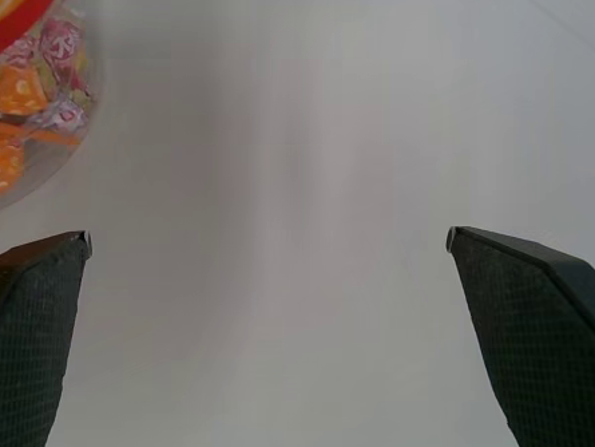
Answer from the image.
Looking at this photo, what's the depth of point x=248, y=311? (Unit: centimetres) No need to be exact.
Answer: Approx. 20 cm
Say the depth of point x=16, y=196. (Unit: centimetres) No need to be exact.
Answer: Approx. 20 cm
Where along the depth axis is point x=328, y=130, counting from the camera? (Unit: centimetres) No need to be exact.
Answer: Approx. 23 cm
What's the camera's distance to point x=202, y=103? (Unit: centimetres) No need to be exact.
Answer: Approx. 22 cm
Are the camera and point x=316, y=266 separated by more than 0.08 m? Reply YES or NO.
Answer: YES
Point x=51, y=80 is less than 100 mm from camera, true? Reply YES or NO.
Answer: NO
